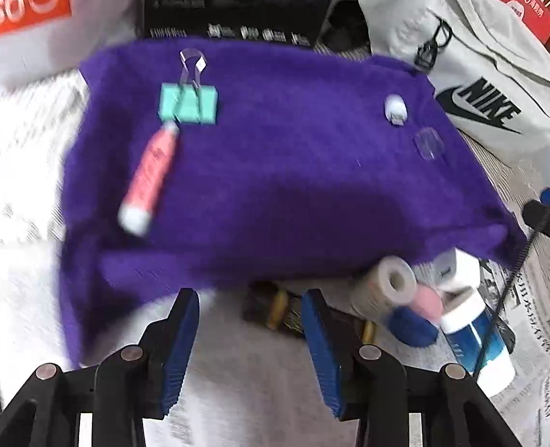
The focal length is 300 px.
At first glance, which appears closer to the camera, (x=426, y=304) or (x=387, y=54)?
(x=426, y=304)

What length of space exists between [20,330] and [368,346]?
17.0 centimetres

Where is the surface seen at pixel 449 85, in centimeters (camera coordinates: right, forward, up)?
(21.2, 28.1, 16.2)

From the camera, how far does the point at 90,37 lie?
198 millimetres

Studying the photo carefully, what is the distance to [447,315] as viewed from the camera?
164 millimetres

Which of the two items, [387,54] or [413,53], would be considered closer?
[413,53]

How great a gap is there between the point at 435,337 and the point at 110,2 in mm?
376

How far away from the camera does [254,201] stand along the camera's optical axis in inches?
7.37

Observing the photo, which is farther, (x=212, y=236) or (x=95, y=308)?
(x=212, y=236)

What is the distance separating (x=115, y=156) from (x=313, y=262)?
5.36 inches

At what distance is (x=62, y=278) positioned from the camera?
0.093m

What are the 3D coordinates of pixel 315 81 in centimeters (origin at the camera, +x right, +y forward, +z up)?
(4.2, 26.8, 14.0)

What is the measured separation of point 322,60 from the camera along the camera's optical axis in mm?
258

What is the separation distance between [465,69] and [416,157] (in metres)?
0.142

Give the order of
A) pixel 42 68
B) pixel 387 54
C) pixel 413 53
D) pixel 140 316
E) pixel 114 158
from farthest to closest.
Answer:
1. pixel 387 54
2. pixel 413 53
3. pixel 42 68
4. pixel 114 158
5. pixel 140 316

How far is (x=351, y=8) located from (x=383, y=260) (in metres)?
0.385

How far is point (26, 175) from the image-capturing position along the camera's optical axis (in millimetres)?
157

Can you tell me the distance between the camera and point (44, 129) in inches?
7.08

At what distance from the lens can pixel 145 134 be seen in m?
0.193

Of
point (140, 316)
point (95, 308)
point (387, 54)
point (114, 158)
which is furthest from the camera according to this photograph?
point (387, 54)

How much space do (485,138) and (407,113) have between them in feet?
0.475

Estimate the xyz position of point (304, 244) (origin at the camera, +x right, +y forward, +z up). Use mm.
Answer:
(18, 181, -13)

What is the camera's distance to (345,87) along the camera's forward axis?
278 millimetres
